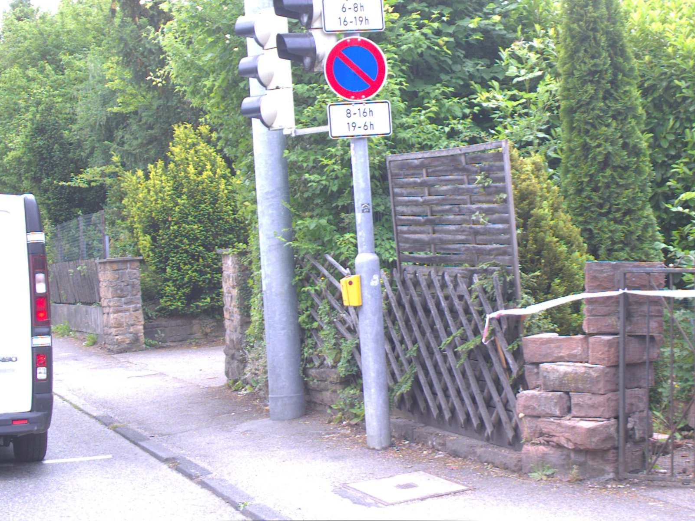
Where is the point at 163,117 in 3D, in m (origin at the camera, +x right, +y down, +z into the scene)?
(-2.98, -2.29, 24.05)

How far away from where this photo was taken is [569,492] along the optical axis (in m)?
8.00

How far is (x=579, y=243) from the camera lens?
9.33 meters

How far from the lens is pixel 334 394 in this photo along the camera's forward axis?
36.8 feet

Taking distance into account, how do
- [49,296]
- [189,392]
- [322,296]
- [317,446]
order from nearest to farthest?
1. [49,296]
2. [317,446]
3. [322,296]
4. [189,392]

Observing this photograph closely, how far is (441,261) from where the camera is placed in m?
11.2

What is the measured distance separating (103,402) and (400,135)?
223 inches

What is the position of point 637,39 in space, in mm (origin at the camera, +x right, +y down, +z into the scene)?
(1951, -1475, 10017)

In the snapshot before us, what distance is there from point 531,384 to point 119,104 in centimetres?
1780

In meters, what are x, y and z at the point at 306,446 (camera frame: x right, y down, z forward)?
(-0.28, 1.28, 10.33)

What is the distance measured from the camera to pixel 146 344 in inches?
798

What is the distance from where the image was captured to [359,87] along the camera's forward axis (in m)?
9.58

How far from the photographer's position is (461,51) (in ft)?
39.7

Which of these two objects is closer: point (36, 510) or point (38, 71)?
point (36, 510)

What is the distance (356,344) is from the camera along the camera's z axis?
10.9 m

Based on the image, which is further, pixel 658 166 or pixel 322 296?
pixel 322 296

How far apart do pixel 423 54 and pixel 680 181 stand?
2.23 meters

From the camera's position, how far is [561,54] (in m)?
12.2

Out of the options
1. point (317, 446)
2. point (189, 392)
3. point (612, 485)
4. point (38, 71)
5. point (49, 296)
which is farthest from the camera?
point (38, 71)

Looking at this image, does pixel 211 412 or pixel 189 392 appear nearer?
pixel 211 412

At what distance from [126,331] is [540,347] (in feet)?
41.6

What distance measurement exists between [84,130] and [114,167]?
99.6 inches

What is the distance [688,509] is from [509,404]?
63.6 inches
